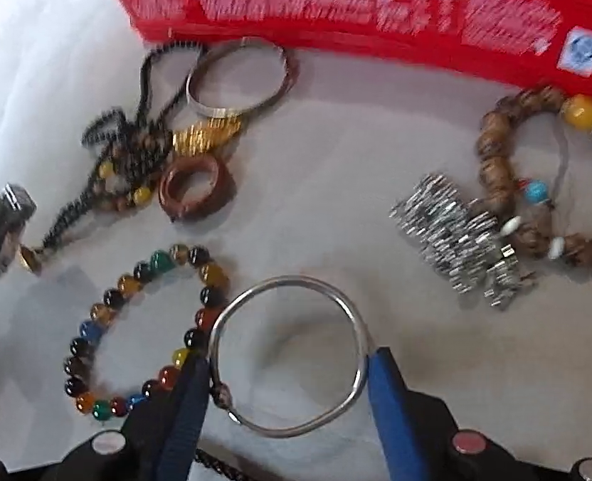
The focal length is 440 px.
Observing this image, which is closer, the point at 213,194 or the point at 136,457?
the point at 136,457

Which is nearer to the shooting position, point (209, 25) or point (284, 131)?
point (284, 131)

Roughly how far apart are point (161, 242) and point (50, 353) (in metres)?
0.065

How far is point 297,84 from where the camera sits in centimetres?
18.2

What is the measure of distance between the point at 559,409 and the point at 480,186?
8.2 centimetres

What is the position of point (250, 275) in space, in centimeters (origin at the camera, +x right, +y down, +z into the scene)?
(-1.6, 1.2, 15.1)

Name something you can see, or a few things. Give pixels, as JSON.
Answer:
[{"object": "multicolour bead bracelet", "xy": [145, 329]}, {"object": "wooden bead bracelet", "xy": [559, 176]}, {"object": "thin silver bangle", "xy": [292, 358]}]

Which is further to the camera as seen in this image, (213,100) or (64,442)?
(213,100)

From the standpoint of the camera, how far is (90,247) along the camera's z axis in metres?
0.169

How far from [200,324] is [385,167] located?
8.7cm

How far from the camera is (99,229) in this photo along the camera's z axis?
0.171 meters

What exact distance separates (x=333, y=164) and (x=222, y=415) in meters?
0.098

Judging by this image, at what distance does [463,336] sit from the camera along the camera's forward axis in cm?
12.9

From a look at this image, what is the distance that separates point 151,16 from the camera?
0.644 feet

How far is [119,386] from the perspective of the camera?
0.468 ft

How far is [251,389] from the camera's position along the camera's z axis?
134 millimetres

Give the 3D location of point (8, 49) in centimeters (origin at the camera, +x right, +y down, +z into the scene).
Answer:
(-22.1, -15.0, 26.0)

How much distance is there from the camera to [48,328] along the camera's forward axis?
15.7 cm
